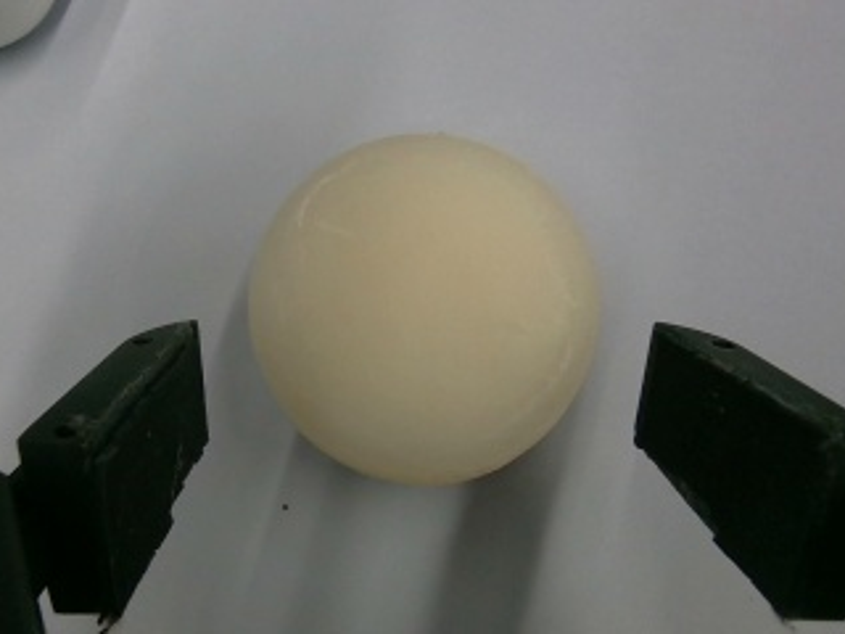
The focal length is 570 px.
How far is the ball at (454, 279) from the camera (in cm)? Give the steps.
Real size ≈ 6.4 cm
Edge pixels: (301, 433), (547, 186)
Size in pixels = sqrt((547 - 301)^2 + (433 - 186)^2) = 349 px
Depth = focal length * real size / size in pixels = 570 * 6.4 / 349 = 10.5 cm
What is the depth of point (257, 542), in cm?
12.8
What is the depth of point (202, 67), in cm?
14.9
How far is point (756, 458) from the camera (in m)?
0.072
